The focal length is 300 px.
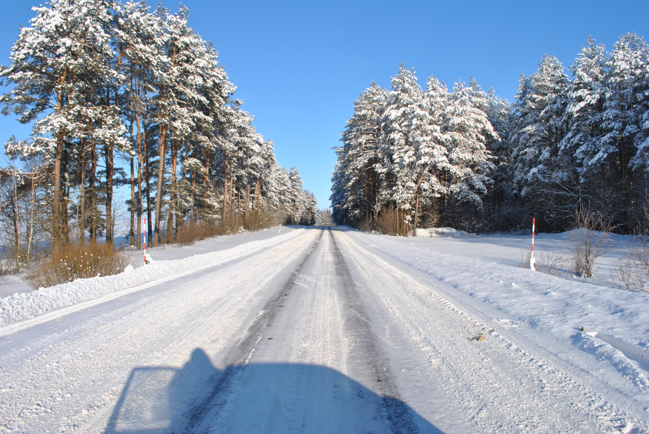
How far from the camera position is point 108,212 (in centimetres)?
1518

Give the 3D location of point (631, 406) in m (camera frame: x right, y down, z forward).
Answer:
(2.48, 1.53, 2.46)

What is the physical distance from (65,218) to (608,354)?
53.5 feet

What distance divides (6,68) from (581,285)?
1935 cm

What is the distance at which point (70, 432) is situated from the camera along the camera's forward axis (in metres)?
2.22

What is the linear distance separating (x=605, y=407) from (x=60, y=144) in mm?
16970

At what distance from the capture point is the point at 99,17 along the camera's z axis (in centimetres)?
1302

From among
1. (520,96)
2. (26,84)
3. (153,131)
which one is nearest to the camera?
(26,84)

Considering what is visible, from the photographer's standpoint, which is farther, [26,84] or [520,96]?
[520,96]

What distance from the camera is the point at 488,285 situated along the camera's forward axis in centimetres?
669

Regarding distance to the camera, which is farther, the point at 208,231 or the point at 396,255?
the point at 208,231

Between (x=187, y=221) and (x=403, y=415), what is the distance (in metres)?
20.6

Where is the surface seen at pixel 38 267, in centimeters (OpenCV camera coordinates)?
(-748, 132, 795)

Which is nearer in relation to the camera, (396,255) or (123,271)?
(123,271)

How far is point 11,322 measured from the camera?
4.64m

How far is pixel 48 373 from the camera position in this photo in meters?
3.07

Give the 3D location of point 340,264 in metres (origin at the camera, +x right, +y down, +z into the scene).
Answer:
(0.55, 1.65, 10.60)

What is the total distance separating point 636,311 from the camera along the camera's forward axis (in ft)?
14.0

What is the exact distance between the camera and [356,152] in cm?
3300

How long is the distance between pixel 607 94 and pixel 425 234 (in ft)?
53.0

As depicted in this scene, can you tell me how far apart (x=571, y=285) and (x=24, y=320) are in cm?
968

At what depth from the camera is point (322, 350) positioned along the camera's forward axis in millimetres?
3588

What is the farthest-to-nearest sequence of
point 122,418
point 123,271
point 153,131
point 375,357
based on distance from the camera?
point 153,131, point 123,271, point 375,357, point 122,418
